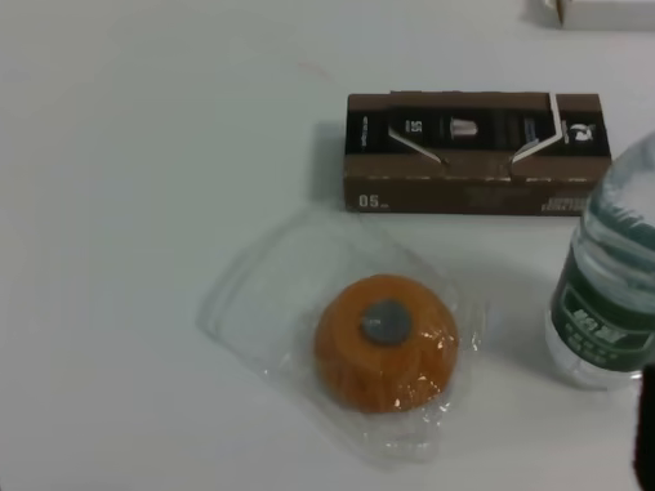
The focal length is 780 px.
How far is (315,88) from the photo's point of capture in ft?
1.790

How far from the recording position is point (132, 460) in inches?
15.18

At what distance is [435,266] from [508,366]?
0.234 ft

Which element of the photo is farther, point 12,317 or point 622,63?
point 622,63

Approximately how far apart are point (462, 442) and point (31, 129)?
35.1cm

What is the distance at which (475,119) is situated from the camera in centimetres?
47.0

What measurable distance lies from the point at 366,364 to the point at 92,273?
17.8 cm

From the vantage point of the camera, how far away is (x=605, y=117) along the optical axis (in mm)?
514

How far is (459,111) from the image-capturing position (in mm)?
475

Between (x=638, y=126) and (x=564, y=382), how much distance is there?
195 millimetres

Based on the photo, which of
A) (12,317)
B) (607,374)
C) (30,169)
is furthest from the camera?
(30,169)

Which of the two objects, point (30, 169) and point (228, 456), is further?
point (30, 169)

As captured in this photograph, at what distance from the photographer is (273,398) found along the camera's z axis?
0.403 metres

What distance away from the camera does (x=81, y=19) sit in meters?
0.604

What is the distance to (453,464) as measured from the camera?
37.9 cm

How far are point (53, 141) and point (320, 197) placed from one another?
189 mm

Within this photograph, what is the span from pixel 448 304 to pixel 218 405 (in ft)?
0.442

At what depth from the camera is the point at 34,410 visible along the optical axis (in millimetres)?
404

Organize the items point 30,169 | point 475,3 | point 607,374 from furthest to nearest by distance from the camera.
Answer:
point 475,3, point 30,169, point 607,374

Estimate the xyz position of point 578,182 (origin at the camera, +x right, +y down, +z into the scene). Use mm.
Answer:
(139, -35, 443)

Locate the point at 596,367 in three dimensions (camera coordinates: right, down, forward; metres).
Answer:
(0.126, 0.057, 0.377)

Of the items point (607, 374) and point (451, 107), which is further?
point (451, 107)

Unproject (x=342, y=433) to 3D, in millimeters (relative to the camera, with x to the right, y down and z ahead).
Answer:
(7, 92, 390)
